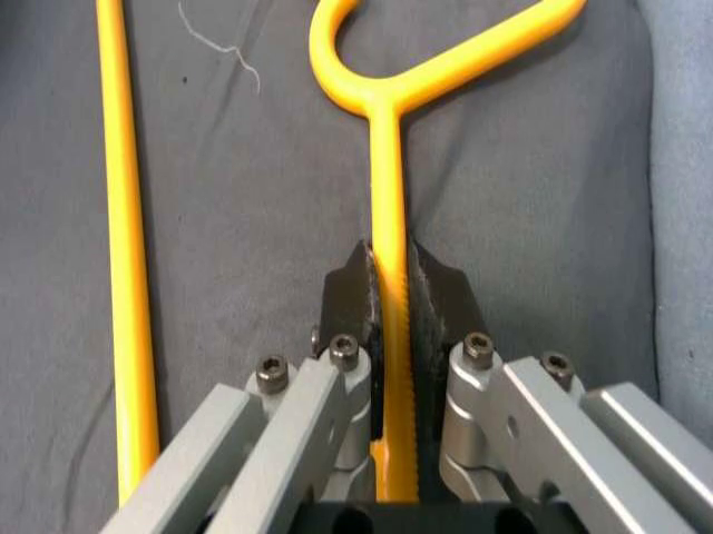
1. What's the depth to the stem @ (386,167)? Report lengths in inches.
Roughly 5.3 inches from the viewpoint.
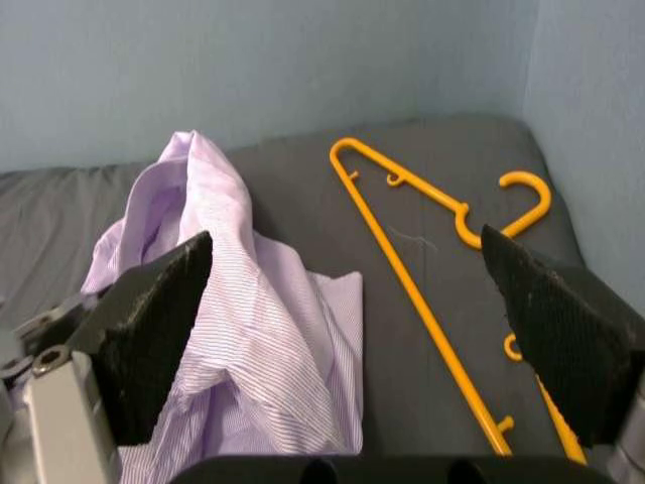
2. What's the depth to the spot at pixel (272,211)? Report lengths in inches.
Roughly 19.6 inches from the viewpoint.
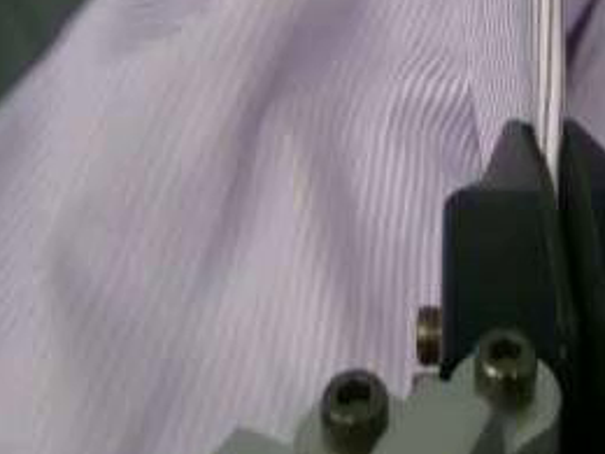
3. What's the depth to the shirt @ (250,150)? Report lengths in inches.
Roughly 6.1 inches from the viewpoint.
